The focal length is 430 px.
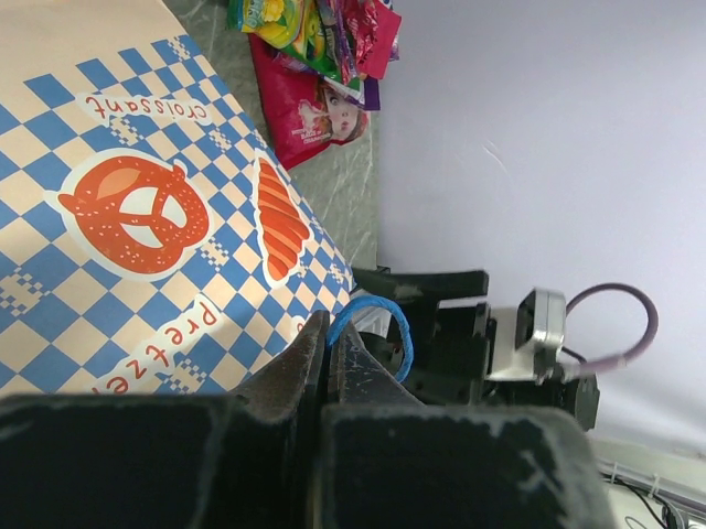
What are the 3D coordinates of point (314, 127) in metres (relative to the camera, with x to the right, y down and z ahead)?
(-0.046, -0.173, 0.532)

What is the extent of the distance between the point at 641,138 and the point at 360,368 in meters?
0.741

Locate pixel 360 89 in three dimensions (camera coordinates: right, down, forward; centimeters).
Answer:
(1.0, -22.6, 54.6)

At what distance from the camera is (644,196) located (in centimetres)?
67.5

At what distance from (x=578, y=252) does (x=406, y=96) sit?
0.420 metres

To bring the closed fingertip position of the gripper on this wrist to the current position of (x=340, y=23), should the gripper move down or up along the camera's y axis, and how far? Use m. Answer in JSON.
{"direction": "up", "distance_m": 0.267}

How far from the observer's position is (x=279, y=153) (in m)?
0.526

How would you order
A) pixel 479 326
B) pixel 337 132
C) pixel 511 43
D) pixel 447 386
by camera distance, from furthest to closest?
pixel 511 43 > pixel 337 132 > pixel 479 326 > pixel 447 386

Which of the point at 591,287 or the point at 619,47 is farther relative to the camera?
the point at 591,287

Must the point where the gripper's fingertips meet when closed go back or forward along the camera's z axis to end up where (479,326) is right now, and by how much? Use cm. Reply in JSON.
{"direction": "forward", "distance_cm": 20.3}

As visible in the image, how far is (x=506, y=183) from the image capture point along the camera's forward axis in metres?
0.769

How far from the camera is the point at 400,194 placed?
0.875 metres

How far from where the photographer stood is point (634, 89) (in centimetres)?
63.4

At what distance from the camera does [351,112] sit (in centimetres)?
56.7

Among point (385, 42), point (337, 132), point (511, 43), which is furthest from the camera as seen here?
point (511, 43)

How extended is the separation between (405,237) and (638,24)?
507mm

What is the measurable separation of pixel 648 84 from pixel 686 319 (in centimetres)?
38.6

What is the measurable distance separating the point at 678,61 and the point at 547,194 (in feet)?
0.816

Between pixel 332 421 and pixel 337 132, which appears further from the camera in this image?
pixel 337 132

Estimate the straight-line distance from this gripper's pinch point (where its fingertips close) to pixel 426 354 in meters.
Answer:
0.233

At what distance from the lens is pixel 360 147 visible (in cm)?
75.2

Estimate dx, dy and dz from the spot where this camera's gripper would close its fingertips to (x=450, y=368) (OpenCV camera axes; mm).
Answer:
(76, 61, 190)

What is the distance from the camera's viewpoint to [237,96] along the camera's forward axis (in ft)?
1.616

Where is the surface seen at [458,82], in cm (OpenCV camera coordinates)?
(18.5, -32.4, 74.9)

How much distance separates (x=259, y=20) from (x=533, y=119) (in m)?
0.498

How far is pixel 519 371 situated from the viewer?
0.332 m

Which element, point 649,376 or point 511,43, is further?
point 649,376
